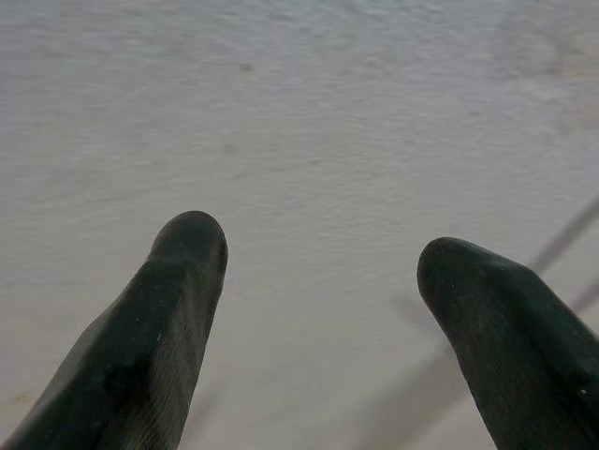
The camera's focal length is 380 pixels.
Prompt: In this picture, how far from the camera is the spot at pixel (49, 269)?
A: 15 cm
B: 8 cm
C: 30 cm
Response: A

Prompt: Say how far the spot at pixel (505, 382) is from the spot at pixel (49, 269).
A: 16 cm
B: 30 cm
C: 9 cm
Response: A

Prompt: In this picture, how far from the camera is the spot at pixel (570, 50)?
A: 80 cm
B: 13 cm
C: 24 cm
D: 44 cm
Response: B

